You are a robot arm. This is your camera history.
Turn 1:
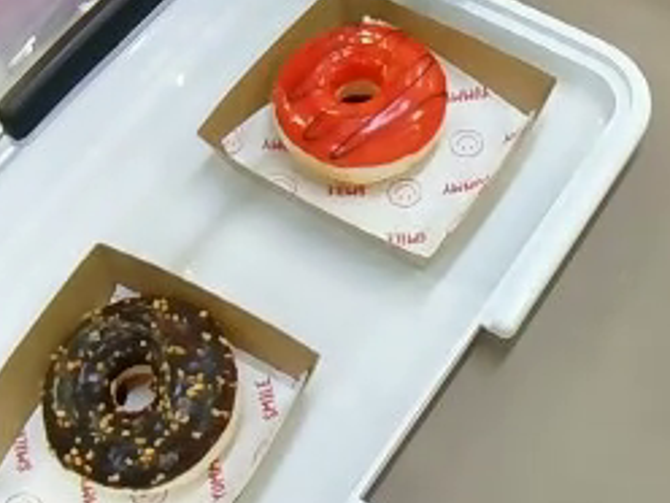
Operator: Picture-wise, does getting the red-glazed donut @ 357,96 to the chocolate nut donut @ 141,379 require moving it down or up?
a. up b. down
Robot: b
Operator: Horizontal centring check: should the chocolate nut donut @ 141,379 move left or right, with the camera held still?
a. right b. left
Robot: a
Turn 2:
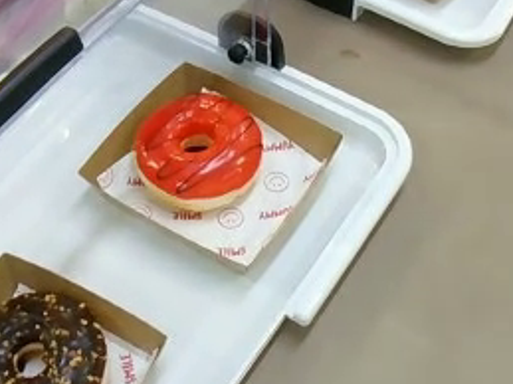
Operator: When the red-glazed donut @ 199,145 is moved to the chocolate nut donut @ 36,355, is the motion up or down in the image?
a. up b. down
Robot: b
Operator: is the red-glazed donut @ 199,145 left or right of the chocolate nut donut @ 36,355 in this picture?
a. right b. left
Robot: a
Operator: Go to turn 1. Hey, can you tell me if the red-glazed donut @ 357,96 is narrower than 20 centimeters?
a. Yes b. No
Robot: a
